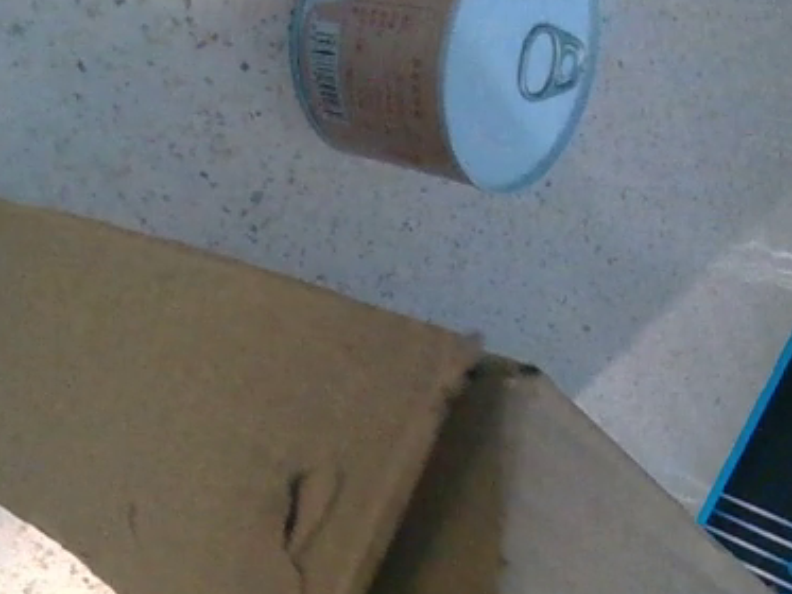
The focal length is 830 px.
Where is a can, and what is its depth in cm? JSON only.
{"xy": [442, 35], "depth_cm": 21.2}
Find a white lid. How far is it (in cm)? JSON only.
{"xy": [527, 9], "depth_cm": 23.1}
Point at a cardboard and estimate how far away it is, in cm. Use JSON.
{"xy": [357, 505], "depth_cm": 10.0}
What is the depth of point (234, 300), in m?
0.118
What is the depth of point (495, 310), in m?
0.391
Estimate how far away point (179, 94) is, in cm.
23.0
